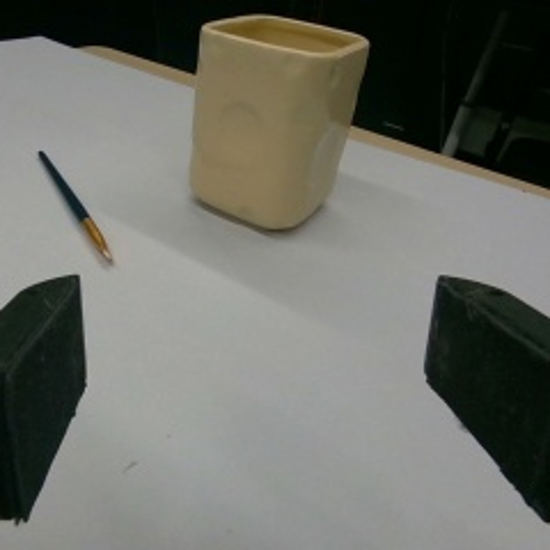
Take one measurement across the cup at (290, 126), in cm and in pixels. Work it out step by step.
True span ≈ 9.5 cm
Edge pixels: (192, 103), (344, 139)
Apparent span = √((344 − 192)² + (139 − 103)²) = 156 px
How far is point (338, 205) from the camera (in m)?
0.357
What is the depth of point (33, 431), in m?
0.072
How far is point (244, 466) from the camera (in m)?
0.184
